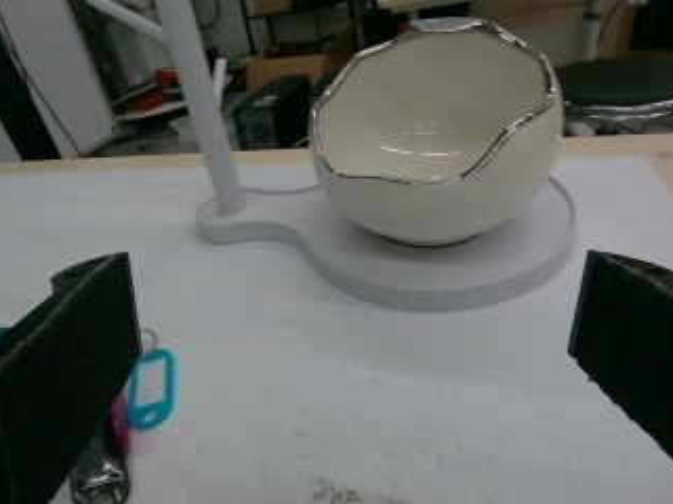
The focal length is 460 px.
**Question:** What depth does the camera see the blue tag at in mm? No need to be exact. Don't use digits.
**Answer:** two hundred twenty-nine millimetres

**Question:** Locate the white eggshell-shaped bowl with one point.
**Answer:** (436, 148)

**Question:** Point to the white stand.
**Answer:** (449, 280)

